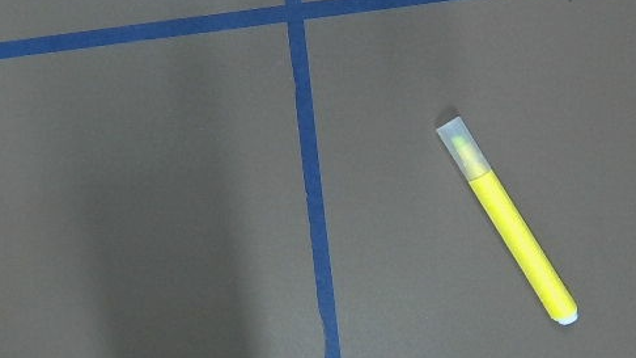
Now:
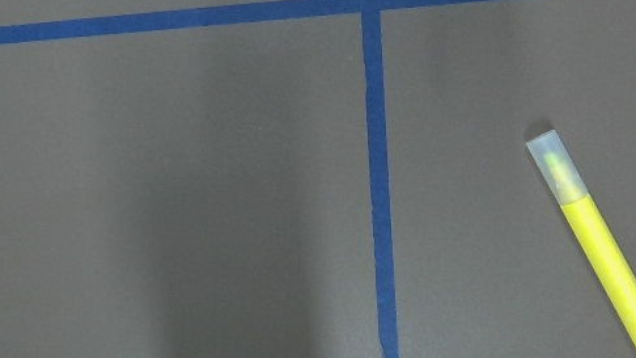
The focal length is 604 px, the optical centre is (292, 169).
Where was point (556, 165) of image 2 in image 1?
[462, 146]
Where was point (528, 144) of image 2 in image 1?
[438, 131]
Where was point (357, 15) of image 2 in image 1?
[284, 24]
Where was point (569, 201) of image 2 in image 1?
[475, 177]
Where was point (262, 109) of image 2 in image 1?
[203, 112]
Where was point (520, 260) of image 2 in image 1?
[438, 232]
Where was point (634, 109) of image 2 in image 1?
[525, 96]
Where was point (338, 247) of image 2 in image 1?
[278, 232]
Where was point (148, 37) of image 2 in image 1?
[95, 51]
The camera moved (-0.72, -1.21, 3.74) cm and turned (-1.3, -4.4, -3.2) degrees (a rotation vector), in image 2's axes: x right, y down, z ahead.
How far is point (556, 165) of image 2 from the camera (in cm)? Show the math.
Same point in image 1: (462, 146)
Lens distortion: small
Without the rotation = (462, 146) rotated by (1.3, 4.4, 3.2) degrees = (515, 143)
Parallax in x = 515 - 556 = -41 px
Pixels from centre = 515 - 292 = 223 px
Depth = (focal length * move right - pixels from centre * move ahead) / parallax = (604 * (-0.72) - 223 * 3.74) / (-41) = (-434.88 - 834.02) / (-41) = -1268.9 / (-41) = 30.9 cm
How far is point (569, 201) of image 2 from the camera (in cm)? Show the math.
Same point in image 1: (475, 177)
Lens distortion: small
Without the rotation = (475, 177) rotated by (1.3, 4.4, 3.2) degrees = (527, 175)
Parallax in x = 527 - 569 = -42 px
Pixels from centre = 527 - 292 = 235 px
Depth = (focal length * move right - pixels from centre * move ahead) / parallax = (604 * (-0.72) - 235 * 3.74) / (-42) = (-434.88 - 878.9) / (-42) = -1313.78 / (-42) = 31.3 cm
